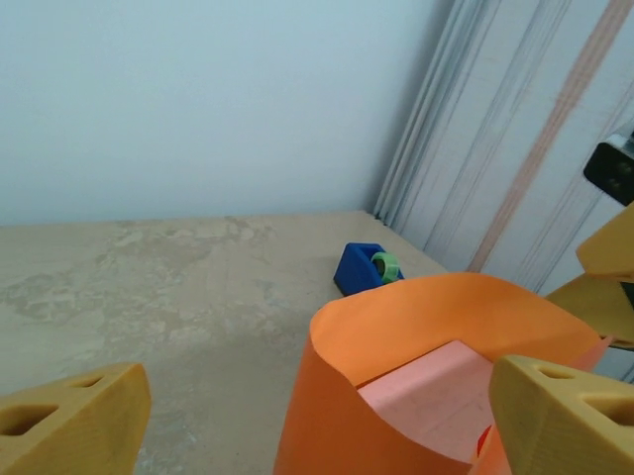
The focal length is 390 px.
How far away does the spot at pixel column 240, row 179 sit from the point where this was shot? 28 in
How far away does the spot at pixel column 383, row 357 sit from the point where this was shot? 8 in
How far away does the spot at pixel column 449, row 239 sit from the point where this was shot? 32 in
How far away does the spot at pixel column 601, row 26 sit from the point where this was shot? 23 in
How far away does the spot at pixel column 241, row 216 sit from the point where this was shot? 27 in
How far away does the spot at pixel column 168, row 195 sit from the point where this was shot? 25 in
